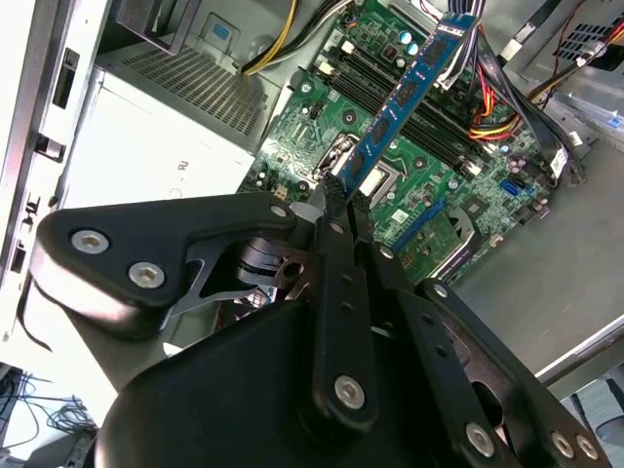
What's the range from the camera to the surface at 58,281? 6.8 cm
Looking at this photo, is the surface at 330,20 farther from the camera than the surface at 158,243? yes
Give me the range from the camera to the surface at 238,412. 5.9 cm
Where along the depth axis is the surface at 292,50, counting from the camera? 28.6 cm
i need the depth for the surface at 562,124 32.8 cm
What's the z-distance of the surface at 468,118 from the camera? 30.7 cm
